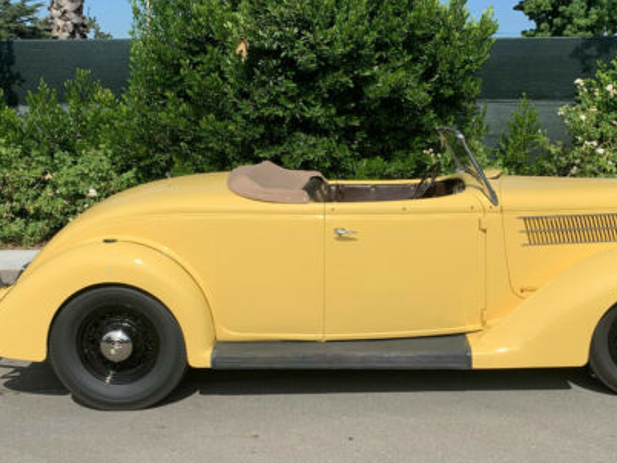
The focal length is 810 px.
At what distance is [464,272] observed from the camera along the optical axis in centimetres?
458

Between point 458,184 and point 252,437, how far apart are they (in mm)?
2068

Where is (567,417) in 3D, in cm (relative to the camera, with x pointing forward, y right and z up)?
(420, 137, -99)

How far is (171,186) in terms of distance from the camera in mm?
5083

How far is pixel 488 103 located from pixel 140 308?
7352mm

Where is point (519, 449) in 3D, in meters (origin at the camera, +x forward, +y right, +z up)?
(3.81, 1.01, -1.05)

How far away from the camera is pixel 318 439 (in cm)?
404

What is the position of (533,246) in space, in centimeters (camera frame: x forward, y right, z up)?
(465, 130, -8)

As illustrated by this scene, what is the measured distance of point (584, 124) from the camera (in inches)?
392

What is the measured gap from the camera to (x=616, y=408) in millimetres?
4319

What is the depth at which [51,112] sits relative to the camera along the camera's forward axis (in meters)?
9.93

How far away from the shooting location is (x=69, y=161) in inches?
379

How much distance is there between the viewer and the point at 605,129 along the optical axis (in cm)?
981

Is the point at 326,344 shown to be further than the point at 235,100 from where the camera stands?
No

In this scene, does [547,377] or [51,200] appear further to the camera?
[51,200]

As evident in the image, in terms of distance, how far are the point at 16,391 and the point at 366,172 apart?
4.71m

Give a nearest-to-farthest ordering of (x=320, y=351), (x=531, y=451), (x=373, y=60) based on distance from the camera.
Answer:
(x=531, y=451), (x=320, y=351), (x=373, y=60)

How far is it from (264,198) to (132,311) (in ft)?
3.16

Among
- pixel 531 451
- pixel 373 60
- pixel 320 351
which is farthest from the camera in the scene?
pixel 373 60

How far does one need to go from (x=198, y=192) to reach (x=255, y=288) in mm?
676

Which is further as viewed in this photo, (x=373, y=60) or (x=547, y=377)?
(x=373, y=60)

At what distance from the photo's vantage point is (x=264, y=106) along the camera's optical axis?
8.57 metres

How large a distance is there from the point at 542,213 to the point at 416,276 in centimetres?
84
